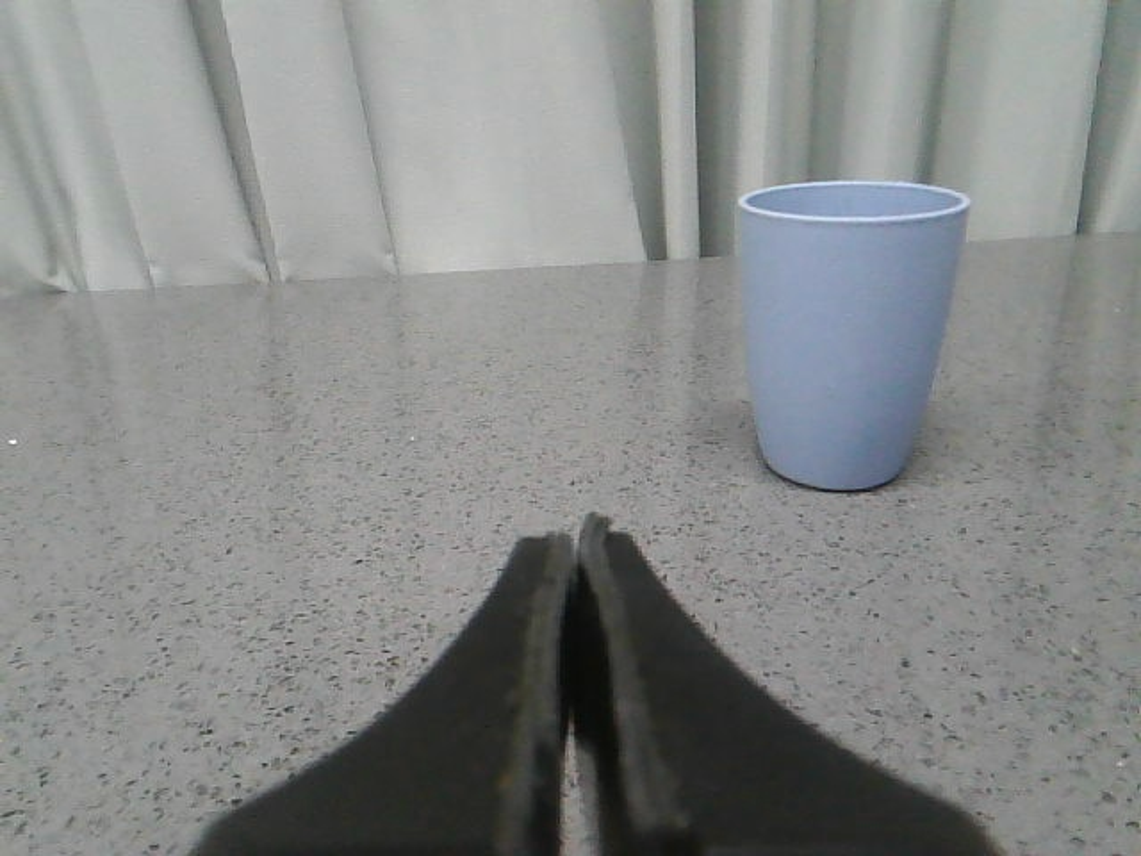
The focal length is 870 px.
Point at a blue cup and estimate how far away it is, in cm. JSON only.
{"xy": [849, 263], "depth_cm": 28.5}
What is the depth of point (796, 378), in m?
0.314
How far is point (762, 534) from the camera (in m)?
0.305
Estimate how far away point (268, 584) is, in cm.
28.8
